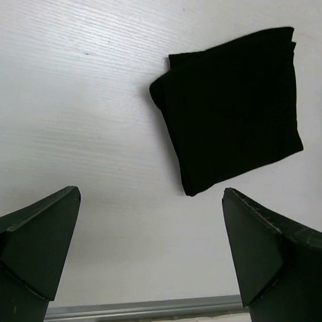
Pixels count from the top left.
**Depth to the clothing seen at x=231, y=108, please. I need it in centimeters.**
The camera is 30.3 cm from the clothing seen at x=231, y=108.

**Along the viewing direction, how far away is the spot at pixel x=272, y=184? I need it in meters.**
Depth: 0.377 m.

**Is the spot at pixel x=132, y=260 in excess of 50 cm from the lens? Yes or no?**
no

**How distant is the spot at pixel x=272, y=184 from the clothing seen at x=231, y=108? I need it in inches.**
Roughly 5.6 in in a straight line.

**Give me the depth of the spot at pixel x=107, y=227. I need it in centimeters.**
It's about 31.2 cm away.

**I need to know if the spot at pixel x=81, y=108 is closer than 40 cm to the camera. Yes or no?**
yes

